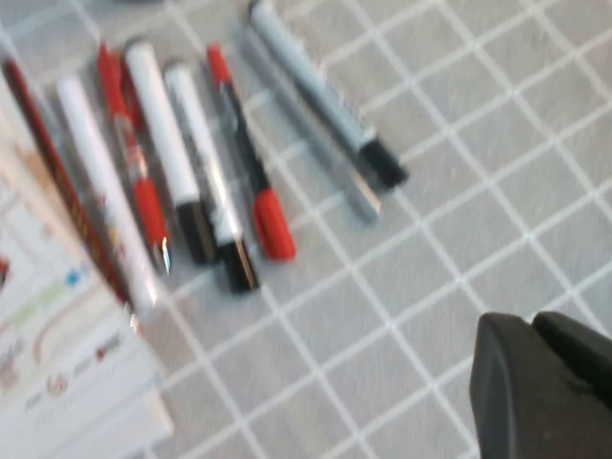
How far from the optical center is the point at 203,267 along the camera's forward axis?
320 mm

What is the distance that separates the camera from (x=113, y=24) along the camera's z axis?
35.4 cm

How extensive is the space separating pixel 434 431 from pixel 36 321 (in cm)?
21.1

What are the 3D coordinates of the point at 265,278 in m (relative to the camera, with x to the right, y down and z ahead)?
(-0.019, 0.023, 0.319)

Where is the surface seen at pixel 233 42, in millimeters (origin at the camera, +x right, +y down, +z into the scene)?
(-40, -118, 353)

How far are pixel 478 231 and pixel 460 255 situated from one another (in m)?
0.018

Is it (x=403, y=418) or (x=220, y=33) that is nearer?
(x=403, y=418)

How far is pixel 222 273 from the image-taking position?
1.047 feet

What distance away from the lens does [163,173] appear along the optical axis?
0.334m

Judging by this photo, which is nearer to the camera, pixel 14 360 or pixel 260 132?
pixel 14 360

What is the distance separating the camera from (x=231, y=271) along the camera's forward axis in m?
0.311

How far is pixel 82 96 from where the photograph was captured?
333 mm

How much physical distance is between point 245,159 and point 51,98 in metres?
0.121

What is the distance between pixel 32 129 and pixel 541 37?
30.7 centimetres

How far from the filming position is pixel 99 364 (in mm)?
292

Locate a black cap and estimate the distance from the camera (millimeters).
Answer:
[382,164], 323 millimeters

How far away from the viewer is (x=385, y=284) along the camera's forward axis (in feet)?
1.052

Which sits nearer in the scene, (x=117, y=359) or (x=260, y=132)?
(x=117, y=359)
